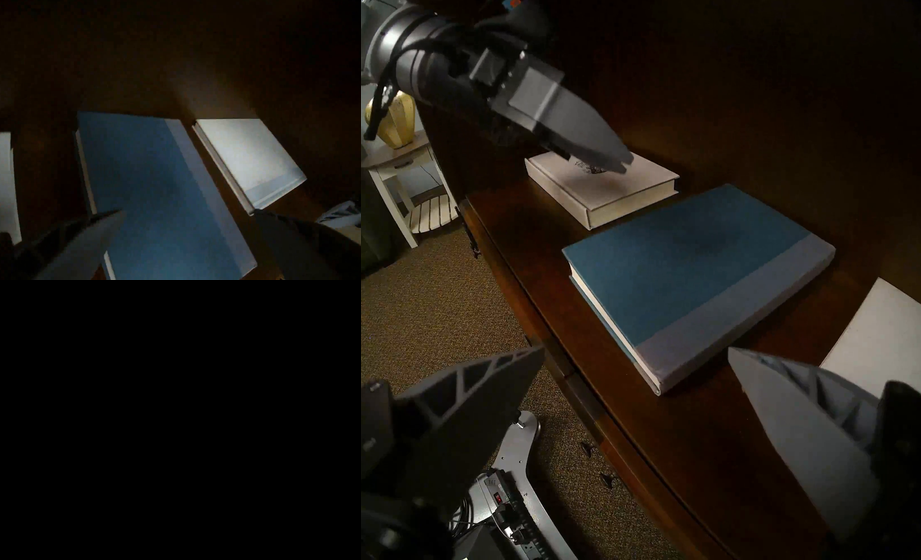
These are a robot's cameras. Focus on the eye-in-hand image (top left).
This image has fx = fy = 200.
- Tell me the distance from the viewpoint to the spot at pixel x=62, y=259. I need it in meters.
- ~0.062 m.
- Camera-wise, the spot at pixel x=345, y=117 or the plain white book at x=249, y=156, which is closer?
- The plain white book at x=249, y=156.
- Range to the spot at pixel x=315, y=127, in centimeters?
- ~48.2 cm.
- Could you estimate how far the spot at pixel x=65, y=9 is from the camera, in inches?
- ~5.9 in.
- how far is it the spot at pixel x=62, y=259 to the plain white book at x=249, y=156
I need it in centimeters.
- ~34.5 cm.
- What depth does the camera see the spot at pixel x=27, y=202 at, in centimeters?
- ~17.2 cm.
